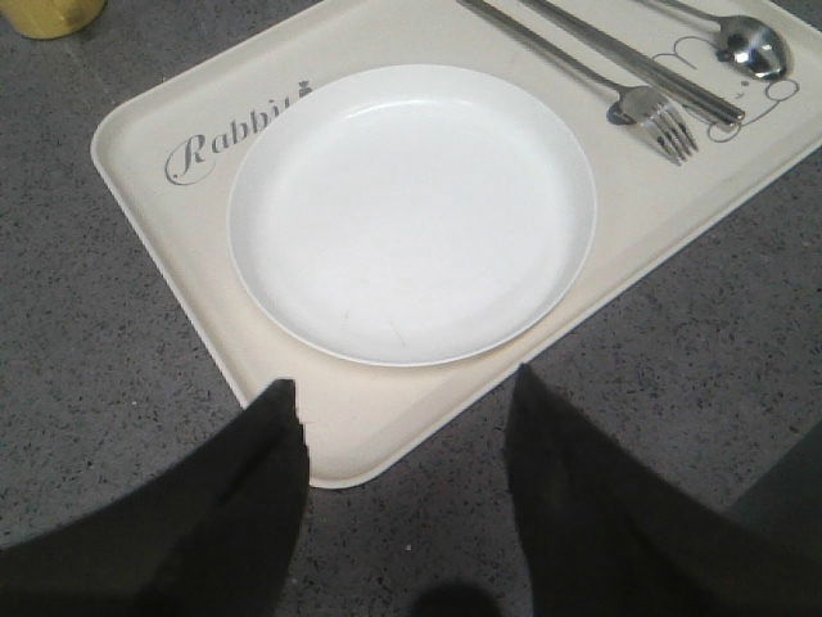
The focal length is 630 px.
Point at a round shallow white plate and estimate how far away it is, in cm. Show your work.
Position in the image: (412, 211)
Endpoints: (229, 215), (595, 215)
Size in the image = 595 - 229 = 366 px
Real size ≈ 18.2 cm
Depth = focal length * real size / size in the image = 630 * 18.2 / 366 = 31.3 cm
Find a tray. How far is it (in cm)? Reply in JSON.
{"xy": [170, 148], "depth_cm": 36.7}
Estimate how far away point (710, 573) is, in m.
0.06
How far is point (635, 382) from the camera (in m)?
0.28
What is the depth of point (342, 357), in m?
0.28
